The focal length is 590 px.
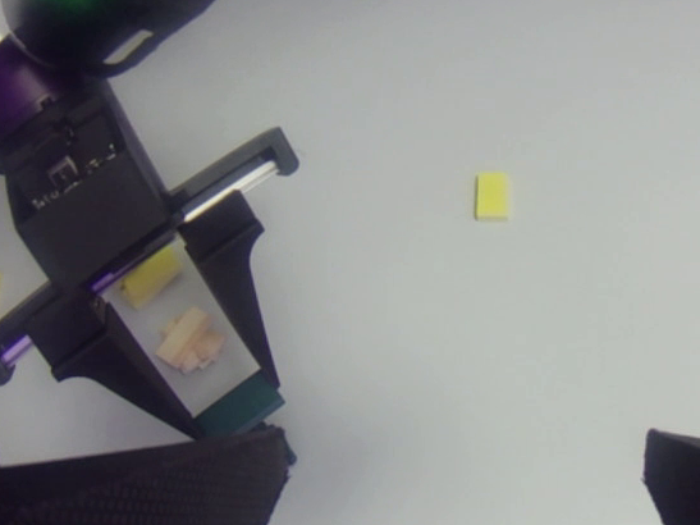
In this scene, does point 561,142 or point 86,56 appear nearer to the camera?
point 86,56

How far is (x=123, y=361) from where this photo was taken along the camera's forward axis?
22.6 cm

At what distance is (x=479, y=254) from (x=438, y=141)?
118 millimetres

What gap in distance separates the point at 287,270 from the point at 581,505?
234mm

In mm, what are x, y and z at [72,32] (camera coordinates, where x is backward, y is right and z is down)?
(-149, -84, -66)

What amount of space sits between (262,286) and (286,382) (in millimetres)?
75

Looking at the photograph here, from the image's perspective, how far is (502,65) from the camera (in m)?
0.496

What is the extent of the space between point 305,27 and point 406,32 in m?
0.117

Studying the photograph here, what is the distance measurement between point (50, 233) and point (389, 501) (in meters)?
0.210

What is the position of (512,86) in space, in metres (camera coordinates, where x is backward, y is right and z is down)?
(-0.475, 0.134, -0.153)

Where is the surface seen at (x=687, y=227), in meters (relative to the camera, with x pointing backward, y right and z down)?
(-0.350, 0.226, -0.027)

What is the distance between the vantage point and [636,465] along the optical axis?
0.866ft

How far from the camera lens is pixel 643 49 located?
48.9 centimetres

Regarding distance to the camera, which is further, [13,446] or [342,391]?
[13,446]

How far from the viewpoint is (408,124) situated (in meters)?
0.463

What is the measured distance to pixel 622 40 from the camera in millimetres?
503

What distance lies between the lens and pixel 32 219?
154 mm

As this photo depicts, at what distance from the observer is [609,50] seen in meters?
0.493

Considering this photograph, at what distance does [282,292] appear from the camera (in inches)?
14.98

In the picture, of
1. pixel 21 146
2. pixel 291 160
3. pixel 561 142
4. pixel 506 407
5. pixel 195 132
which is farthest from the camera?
pixel 195 132

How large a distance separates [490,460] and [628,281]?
0.145 meters

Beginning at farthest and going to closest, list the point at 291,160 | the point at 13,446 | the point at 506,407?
the point at 13,446
the point at 506,407
the point at 291,160
